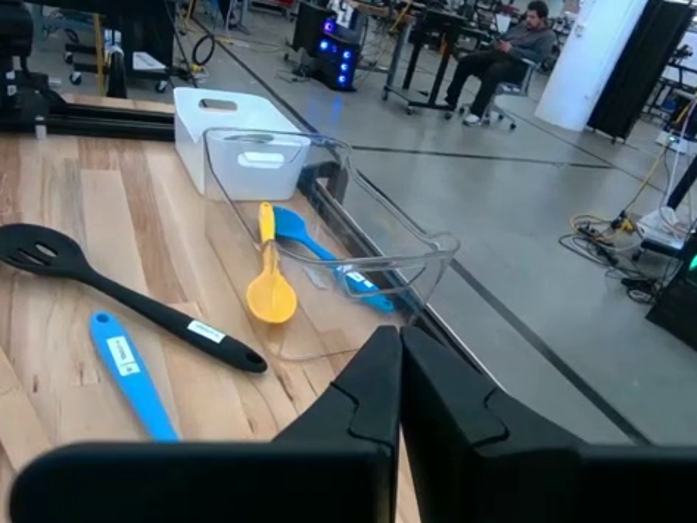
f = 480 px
The distance from the camera to the surface at column 345, row 108 comes out to 175 inches.
Between the surface at column 145, row 108 and the surface at column 345, row 108, the distance is 152 inches.
The surface at column 369, row 114 is at a depth of 175 inches.
Straight-line distance, the surface at column 24, row 156 to the surface at column 189, row 302: 13 inches.
Comparing how far the surface at column 189, row 302 and the surface at column 24, row 156 are from the camera, the nearer is the surface at column 189, row 302.
Seen from the camera, of the surface at column 344, row 379 and the surface at column 145, row 108 the further one is the surface at column 145, row 108.
Along the camera's viewing axis, the surface at column 627, row 220 is 140 inches out.
A straight line from the surface at column 344, row 379 to the surface at column 627, row 220 would be 161 inches long.
